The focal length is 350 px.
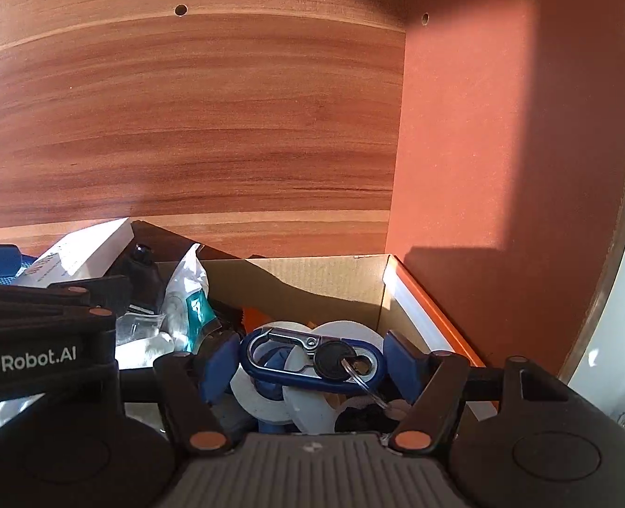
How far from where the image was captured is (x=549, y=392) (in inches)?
2.66

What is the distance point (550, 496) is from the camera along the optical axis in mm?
35

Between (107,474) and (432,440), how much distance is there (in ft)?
0.195

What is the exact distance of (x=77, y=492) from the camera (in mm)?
36

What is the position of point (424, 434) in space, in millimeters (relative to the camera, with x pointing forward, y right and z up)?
(58, 22, -35)

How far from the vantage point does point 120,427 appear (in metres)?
0.055

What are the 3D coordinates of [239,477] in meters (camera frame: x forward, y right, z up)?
(0.048, -0.012, -0.037)

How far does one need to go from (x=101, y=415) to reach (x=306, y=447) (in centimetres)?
4.3

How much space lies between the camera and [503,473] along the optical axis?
43 mm

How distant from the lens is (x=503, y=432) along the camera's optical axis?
0.175ft

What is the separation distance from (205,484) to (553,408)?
72 mm

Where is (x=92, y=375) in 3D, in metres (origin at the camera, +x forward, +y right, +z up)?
(0.069, -0.055, -0.030)

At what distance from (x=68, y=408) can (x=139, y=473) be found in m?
0.026

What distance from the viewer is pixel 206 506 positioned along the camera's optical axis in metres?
0.041

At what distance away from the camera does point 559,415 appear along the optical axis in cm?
5.4

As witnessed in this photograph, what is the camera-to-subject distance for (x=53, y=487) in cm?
3.4
